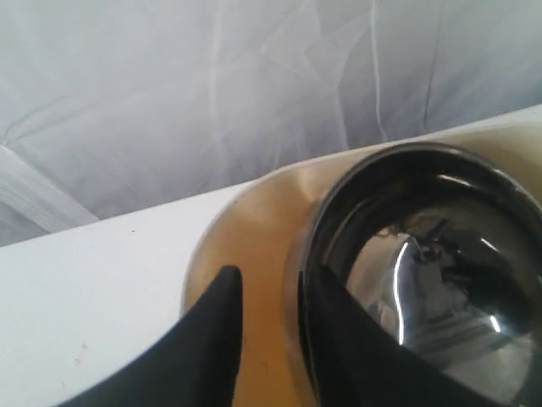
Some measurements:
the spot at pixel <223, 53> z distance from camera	0.311 metres
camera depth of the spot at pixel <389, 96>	0.379 metres
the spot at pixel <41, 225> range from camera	0.455 metres
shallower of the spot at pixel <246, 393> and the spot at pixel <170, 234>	the spot at pixel <246, 393>
